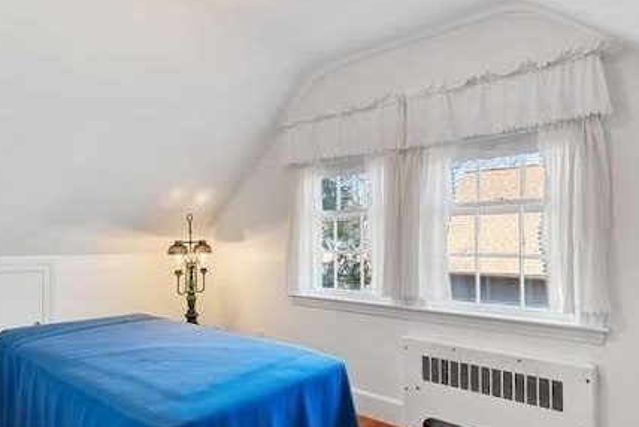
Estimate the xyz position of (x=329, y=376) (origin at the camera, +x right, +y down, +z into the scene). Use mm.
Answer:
(43, 815, 2229)

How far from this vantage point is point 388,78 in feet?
10.2

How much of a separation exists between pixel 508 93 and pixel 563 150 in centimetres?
41

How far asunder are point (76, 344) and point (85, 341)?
7 centimetres

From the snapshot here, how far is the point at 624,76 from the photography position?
2.32 meters

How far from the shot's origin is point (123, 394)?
5.65 feet

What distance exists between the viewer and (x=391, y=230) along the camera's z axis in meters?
2.97

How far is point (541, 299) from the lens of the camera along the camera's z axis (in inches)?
103

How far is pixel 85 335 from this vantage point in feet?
8.49

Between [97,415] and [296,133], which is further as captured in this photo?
[296,133]

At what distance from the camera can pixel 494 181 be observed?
9.06 feet

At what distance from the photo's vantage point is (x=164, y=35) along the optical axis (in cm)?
255

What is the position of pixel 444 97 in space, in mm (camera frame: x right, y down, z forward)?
(718, -673, 2785)

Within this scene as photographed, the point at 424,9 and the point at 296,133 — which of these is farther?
the point at 296,133

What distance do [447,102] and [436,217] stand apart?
678 mm

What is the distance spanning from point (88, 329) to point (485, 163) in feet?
8.70

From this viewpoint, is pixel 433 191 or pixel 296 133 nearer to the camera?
pixel 433 191

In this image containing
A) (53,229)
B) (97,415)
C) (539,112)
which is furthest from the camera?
(53,229)

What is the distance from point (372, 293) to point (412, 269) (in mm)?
426

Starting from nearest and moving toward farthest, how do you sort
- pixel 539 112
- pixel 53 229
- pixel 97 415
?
pixel 97 415 < pixel 539 112 < pixel 53 229

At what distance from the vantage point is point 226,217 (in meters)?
4.19

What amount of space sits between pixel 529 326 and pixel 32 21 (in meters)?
2.94

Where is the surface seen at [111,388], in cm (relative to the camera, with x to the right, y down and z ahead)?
(-87, 73, 178)
